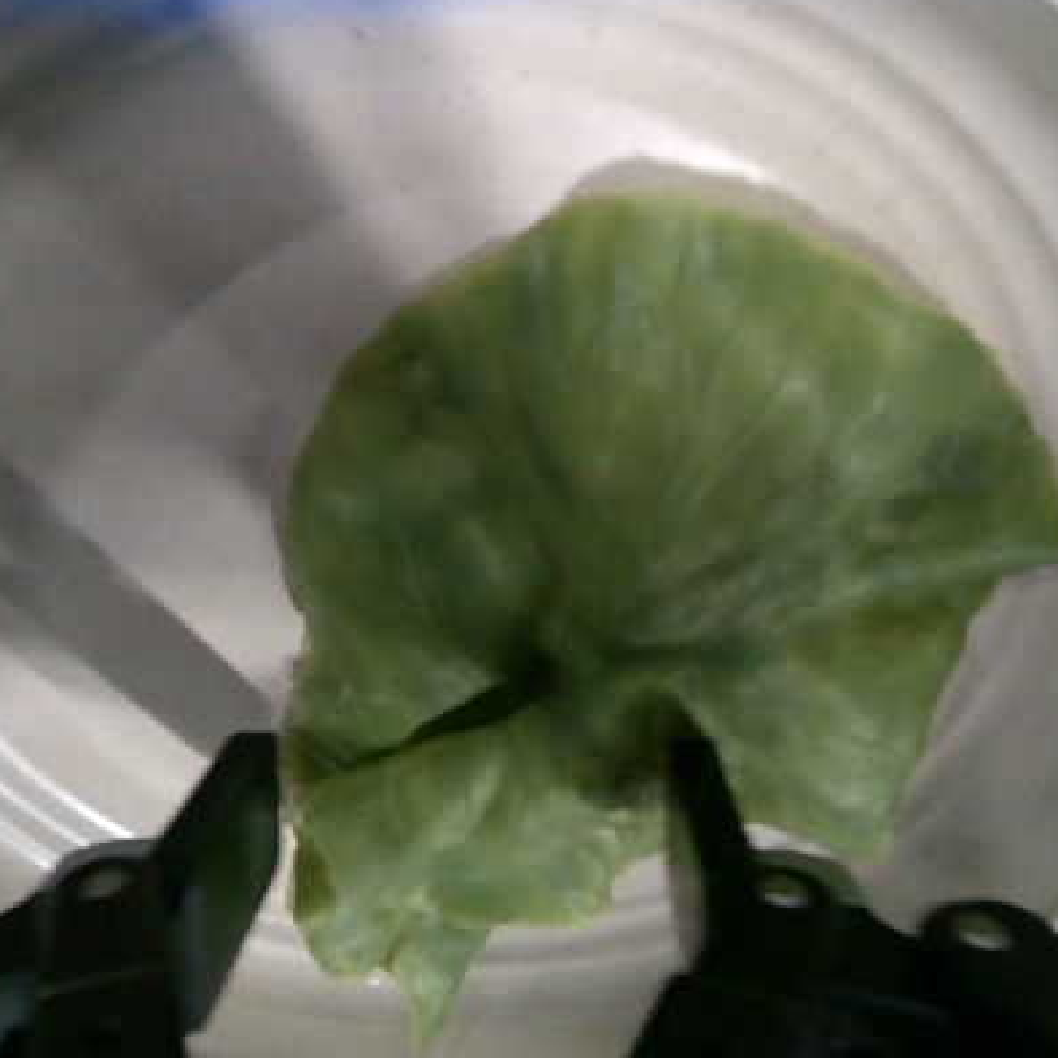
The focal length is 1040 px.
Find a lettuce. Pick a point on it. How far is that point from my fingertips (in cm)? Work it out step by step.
Where the fingertips would meet: at (472, 818), depth ~ 16.4 cm
Lettuce: at (651, 575), depth ~ 12.6 cm
Ahead = object depth - fingertip depth = 12.6 - 16.4 = -3.8 cm
Right of the fingertips ~ 2.4 cm
Down from the fingertips ~ -4.4 cm
Total distance = sqrt(ahead**2 + right**2 + down**2) = sqrt((-3.8)**2 + 2.4**2 + (-4.4)**2) = 6.3 cm
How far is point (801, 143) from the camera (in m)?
0.110
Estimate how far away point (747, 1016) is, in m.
0.087
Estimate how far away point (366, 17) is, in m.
0.100
